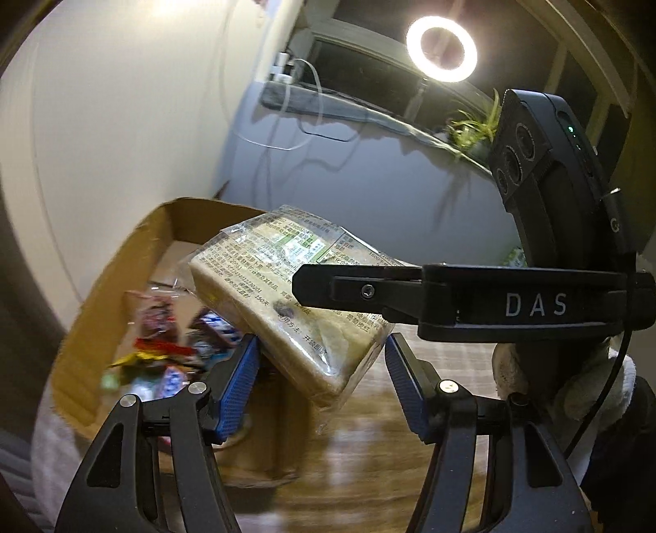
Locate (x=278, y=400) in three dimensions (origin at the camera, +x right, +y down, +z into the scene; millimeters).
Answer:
(-37, 104, 185)

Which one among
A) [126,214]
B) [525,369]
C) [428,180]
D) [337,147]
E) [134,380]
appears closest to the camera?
[525,369]

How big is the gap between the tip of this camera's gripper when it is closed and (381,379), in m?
0.14

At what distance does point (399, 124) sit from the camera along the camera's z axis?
1.975 ft

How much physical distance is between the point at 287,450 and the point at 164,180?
39.6cm

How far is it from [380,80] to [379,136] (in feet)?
2.64

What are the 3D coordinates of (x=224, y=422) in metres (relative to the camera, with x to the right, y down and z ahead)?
(-0.030, 0.046, 0.063)

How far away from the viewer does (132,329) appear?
0.18m

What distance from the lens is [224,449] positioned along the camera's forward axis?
0.14 m

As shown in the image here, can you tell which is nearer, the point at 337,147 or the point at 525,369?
the point at 525,369

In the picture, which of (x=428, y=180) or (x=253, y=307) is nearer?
(x=253, y=307)

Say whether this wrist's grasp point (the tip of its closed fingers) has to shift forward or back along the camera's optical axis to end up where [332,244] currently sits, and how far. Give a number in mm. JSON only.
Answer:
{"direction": "forward", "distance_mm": 23}

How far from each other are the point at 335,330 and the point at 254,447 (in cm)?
12.2

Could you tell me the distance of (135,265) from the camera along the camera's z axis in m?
0.19

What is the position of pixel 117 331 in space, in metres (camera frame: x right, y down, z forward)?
(-0.180, 0.052, 0.162)

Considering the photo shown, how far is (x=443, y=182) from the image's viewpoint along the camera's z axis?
2.357ft

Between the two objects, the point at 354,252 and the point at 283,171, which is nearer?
the point at 354,252

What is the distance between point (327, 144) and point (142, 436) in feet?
2.43

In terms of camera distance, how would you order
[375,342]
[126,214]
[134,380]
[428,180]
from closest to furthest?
1. [375,342]
2. [134,380]
3. [126,214]
4. [428,180]

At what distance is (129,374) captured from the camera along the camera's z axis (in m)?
0.14

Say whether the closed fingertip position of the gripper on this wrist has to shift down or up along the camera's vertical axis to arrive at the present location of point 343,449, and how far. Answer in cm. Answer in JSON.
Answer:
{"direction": "down", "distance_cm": 11.1}

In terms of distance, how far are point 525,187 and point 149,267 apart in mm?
314

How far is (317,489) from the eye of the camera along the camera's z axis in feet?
0.46

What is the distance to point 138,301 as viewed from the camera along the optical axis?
0.601 ft

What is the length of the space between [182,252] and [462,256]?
3.190 ft

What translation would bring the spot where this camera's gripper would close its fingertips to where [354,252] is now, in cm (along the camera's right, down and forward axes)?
(1.9, -4.7, 2.2)

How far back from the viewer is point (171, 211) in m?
0.25
